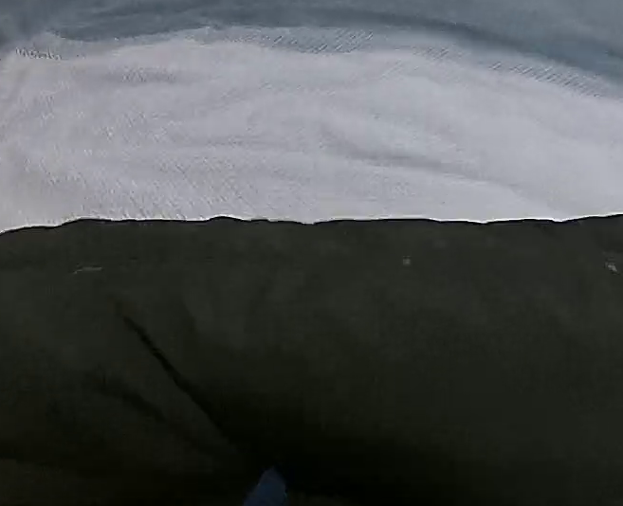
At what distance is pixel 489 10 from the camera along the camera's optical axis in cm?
49.6

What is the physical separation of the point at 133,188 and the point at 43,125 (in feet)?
0.361

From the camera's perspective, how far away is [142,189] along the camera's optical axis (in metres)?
0.336

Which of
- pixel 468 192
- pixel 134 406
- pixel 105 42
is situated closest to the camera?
pixel 134 406

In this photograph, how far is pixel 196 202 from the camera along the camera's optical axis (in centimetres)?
32.9

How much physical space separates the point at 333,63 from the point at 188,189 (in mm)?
156

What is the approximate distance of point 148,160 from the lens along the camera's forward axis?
352 millimetres

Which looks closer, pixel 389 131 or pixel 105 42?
pixel 389 131

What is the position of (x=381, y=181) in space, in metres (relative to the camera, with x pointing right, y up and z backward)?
(0.040, 0.042, -0.340)

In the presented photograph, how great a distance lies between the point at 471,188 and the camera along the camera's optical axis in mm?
338

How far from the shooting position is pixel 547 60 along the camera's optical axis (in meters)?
0.444

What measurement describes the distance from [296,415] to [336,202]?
8.98 inches

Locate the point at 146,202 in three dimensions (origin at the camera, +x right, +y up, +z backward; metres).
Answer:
(-0.097, 0.030, -0.329)

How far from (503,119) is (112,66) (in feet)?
0.971

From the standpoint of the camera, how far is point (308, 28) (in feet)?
1.486

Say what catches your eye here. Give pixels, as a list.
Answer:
- puffy black padded jacket (393, 347)

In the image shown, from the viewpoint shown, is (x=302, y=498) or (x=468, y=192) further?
(x=468, y=192)

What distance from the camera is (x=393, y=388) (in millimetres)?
103
